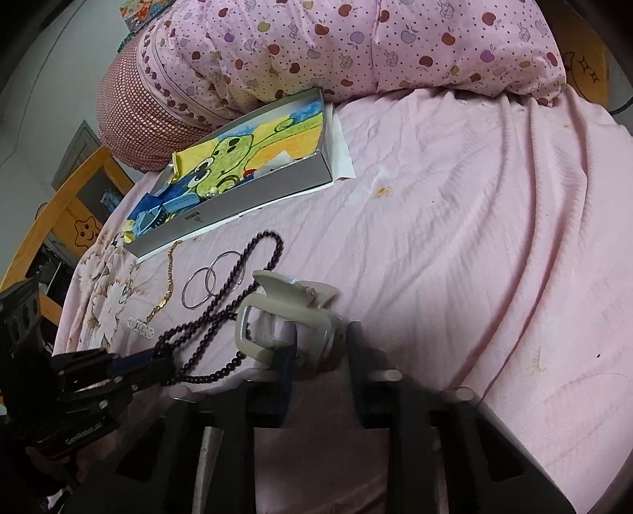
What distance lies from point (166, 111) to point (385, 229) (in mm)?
491

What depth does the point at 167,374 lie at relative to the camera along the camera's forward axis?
146mm

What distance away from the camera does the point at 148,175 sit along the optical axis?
1.824ft

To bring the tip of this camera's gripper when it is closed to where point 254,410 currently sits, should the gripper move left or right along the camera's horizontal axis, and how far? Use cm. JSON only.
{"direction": "left", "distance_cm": 2.1}

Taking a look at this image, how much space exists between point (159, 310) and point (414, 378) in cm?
24.3

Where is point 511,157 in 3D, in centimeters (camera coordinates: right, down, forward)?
(16.1, -9.0, 13.9)

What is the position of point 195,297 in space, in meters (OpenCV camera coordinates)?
(-0.114, 0.028, 0.204)

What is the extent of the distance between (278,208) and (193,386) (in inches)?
6.95

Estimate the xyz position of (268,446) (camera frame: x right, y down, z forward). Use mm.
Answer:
(-28, 101, 107)

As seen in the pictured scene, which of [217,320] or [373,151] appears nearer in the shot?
[217,320]

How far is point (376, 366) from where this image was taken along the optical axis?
0.277ft

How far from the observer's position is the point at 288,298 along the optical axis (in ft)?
0.420

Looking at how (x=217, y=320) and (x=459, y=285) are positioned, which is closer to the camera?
(x=459, y=285)

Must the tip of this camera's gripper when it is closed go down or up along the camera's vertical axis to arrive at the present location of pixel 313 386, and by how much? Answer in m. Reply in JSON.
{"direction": "down", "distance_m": 0.029}

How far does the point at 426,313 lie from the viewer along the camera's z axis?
11.9 centimetres

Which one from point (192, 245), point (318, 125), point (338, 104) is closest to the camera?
point (192, 245)

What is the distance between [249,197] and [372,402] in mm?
221

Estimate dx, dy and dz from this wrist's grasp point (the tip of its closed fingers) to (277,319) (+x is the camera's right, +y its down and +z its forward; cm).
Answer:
(-2.4, -0.7, 0.2)

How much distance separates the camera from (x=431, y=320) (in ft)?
0.380

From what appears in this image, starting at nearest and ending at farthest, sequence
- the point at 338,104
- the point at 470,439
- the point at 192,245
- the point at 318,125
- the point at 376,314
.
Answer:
the point at 470,439
the point at 376,314
the point at 192,245
the point at 318,125
the point at 338,104

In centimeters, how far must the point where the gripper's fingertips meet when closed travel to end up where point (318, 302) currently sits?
1.8

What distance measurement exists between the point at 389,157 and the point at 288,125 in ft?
0.705

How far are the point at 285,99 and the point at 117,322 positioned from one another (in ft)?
1.439

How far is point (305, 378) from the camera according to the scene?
0.396 feet

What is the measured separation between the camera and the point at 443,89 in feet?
0.808

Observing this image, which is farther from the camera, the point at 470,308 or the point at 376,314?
the point at 376,314

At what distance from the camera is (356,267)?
0.513 feet
